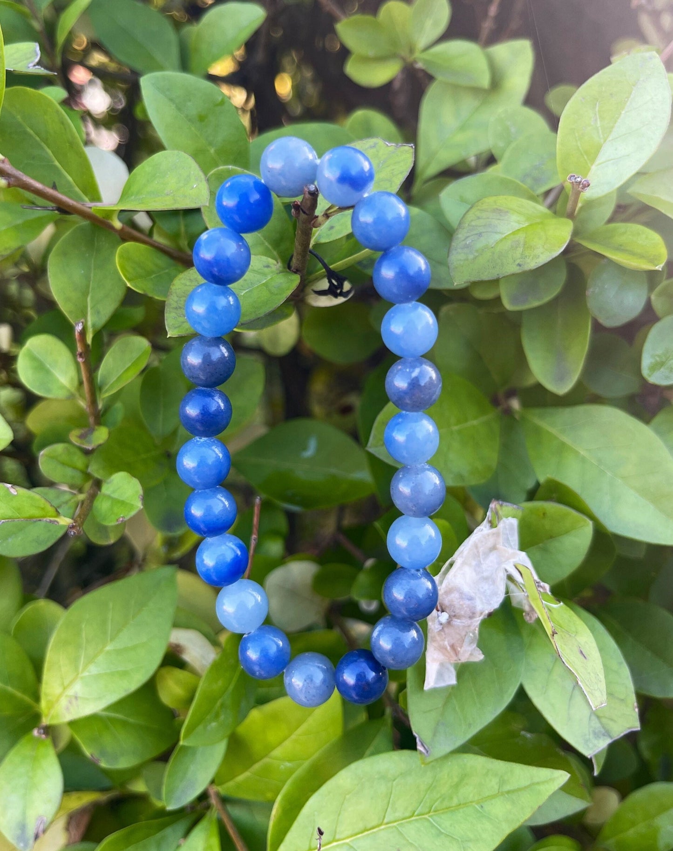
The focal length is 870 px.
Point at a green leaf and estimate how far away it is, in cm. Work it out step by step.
Pixel: (108, 644)
Edge pixels: (45, 719), (173, 571)
Size in the image = √((173 - 45)² + (719 - 571)²) = 196 px
Physical size ≈ 3.1 cm
Distance = focal length × physical size / size in the image = 870 × 3.1 / 196 = 13.8 cm
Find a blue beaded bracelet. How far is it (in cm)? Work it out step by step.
Pixel: (398, 434)
Edge pixels: (301, 140), (326, 698)
Size in the image = √((326 - 301)² + (698 - 140)²) = 559 px
Physical size ≈ 8.0 cm
Distance = focal length × physical size / size in the image = 870 × 8.0 / 559 = 12.5 cm
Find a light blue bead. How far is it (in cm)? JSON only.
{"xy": [288, 166], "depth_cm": 11.2}
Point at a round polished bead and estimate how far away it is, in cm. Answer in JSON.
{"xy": [345, 175], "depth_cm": 10.9}
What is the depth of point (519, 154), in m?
0.14
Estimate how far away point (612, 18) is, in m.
0.18
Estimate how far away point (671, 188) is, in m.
0.13
